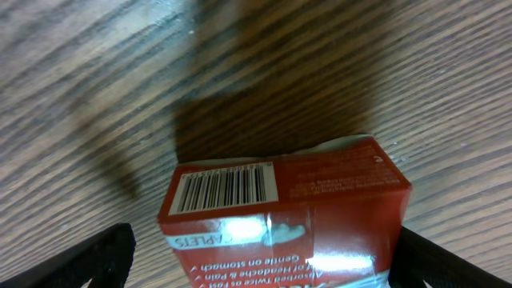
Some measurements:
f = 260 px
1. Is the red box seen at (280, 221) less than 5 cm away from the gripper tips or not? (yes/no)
Yes.
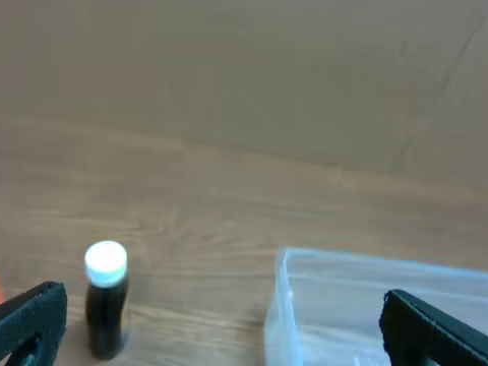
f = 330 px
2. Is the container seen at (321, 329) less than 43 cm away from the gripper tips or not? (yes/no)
Yes.
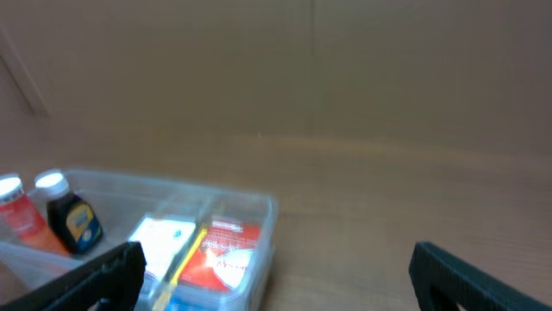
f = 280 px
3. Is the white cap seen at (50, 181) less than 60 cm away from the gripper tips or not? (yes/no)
Yes.
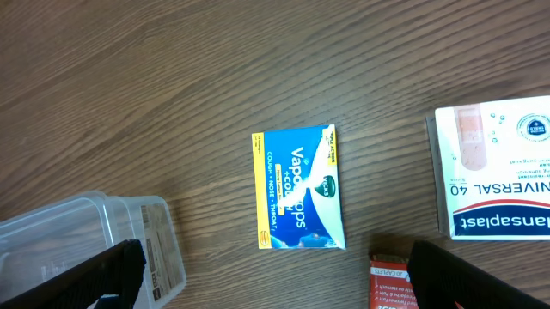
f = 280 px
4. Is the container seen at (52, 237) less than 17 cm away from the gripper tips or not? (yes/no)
No.
